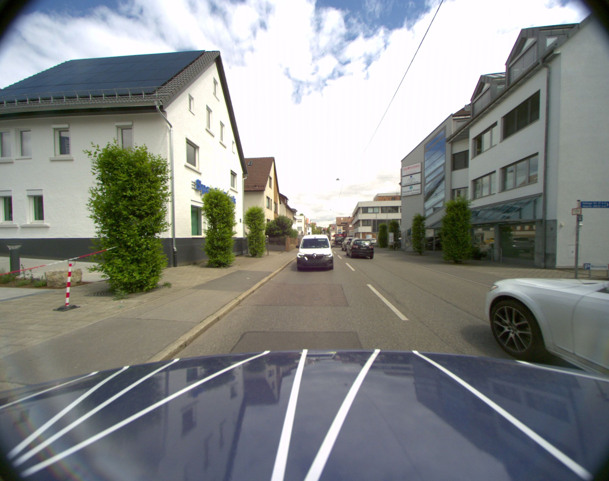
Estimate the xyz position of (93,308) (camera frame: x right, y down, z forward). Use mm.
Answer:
(-4580, 1412, 4614)

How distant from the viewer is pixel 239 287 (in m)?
6.95

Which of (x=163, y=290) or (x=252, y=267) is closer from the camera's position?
(x=163, y=290)

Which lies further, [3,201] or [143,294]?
[3,201]

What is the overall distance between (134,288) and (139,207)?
1991 millimetres

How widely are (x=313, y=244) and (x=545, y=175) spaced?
1216 centimetres

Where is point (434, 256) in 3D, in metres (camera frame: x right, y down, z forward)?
(10.97, 1.17, 18.28)

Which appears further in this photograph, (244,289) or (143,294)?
(244,289)

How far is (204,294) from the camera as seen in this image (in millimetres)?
5992

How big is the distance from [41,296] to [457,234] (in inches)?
674

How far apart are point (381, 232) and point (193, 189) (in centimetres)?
2893

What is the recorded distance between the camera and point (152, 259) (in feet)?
18.9

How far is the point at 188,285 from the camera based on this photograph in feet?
23.0

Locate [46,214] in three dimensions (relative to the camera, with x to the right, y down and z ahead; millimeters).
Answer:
(-11925, -1288, 9838)

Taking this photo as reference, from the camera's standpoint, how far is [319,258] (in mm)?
10470

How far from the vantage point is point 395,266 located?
13.1 meters

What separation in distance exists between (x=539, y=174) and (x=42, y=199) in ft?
79.3

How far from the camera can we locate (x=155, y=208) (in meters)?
5.56

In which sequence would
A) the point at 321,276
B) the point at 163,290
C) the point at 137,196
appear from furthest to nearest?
the point at 321,276, the point at 163,290, the point at 137,196

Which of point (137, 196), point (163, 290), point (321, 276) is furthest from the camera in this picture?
point (321, 276)

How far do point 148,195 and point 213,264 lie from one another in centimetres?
492

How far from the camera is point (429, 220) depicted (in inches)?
832

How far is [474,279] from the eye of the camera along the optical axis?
8.84m
